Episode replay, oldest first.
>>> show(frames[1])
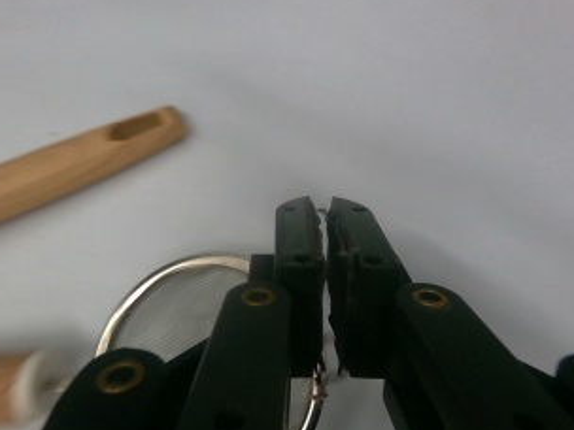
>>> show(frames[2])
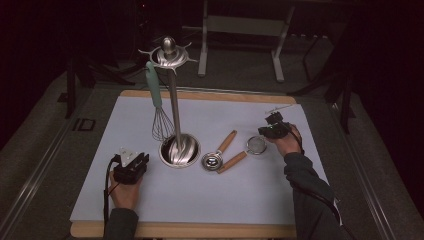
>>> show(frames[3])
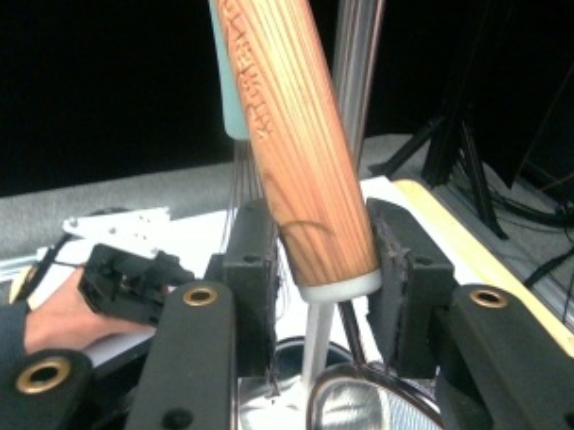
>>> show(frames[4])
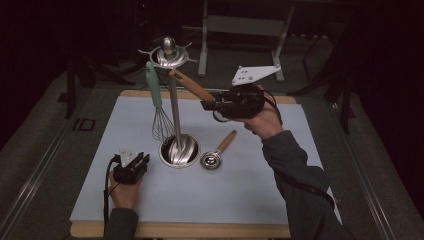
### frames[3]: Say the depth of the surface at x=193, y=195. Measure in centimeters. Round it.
148

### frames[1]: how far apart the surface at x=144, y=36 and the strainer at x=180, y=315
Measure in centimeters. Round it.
14

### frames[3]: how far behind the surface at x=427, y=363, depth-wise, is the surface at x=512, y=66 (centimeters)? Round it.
128

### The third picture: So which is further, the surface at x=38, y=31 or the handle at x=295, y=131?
surface at x=38, y=31

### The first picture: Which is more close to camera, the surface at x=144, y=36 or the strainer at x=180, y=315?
strainer at x=180, y=315

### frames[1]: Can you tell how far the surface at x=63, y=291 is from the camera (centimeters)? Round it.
16

